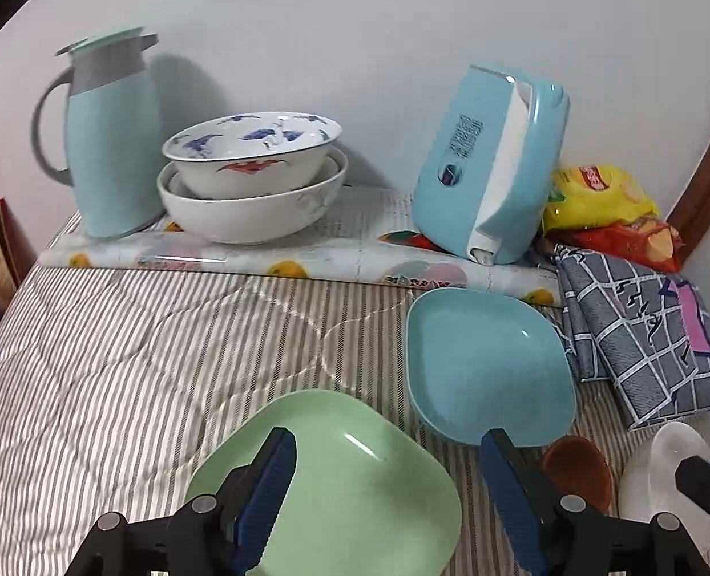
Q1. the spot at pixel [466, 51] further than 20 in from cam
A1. No

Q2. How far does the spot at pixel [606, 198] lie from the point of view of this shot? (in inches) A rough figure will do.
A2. Approx. 14 in

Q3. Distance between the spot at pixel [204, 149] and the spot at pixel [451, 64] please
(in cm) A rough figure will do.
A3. Approx. 30 cm

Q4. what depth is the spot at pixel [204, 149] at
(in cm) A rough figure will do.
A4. Approx. 35 cm

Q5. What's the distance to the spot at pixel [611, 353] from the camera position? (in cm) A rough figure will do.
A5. Approx. 24 cm

